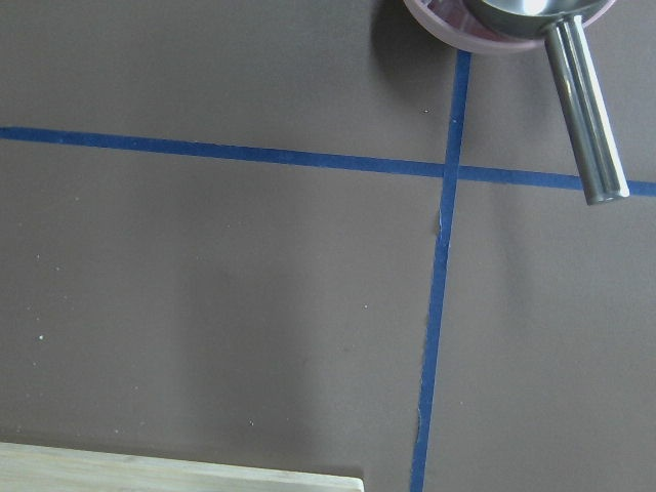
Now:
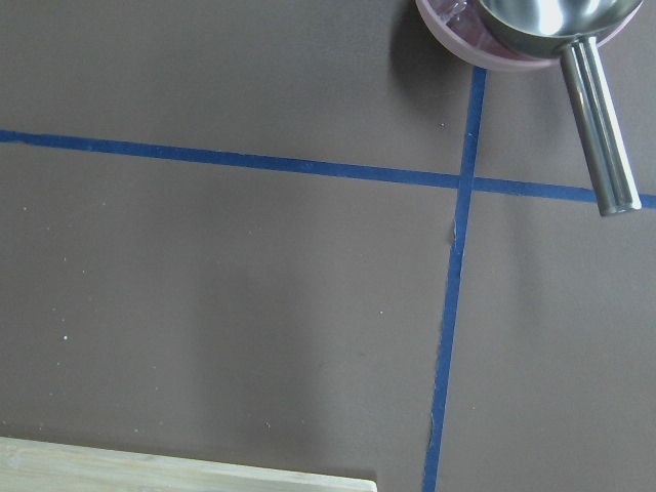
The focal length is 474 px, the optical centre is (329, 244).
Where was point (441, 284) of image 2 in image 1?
[426, 276]
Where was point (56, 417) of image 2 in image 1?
[34, 419]
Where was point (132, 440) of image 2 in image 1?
[112, 441]
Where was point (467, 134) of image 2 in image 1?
[452, 121]
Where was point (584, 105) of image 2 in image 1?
[570, 87]
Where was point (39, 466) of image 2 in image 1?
[16, 470]
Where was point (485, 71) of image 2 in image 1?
[469, 54]
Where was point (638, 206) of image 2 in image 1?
[626, 193]
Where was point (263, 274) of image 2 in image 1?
[244, 268]
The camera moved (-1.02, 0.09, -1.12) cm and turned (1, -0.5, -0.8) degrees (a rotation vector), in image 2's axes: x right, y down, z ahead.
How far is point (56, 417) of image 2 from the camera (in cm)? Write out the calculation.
Match in image 1: (34, 419)
Lens distortion: small
With the camera's turn undone = (34, 419) rotated by (-1, 0.5, 0.8) degrees = (35, 423)
Parallax in x = 35 - 56 = -21 px
Pixels from centre = 35 - 329 = -294 px
Depth = (focal length * move right - pixels from centre * move ahead) / parallax = (474 * (-1.02) - (-294) * (-1.12)) / (-21) = (-483.48 - 329.28) / (-21) = -812.76 / (-21) = 38.7 cm
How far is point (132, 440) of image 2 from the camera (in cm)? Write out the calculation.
Match in image 1: (112, 441)
Lens distortion: small
With the camera's turn undone = (112, 441) rotated by (-1, 0.5, 0.8) degrees = (113, 447)
Parallax in x = 113 - 132 = -19 px
Pixels from centre = 113 - 329 = -216 px
Depth = (focal length * move right - pixels from centre * move ahead) / parallax = (474 * (-1.02) - (-216) * (-1.12)) / (-19) = (-483.48 - 241.92) / (-19) = -725.4 / (-19) = 38.2 cm
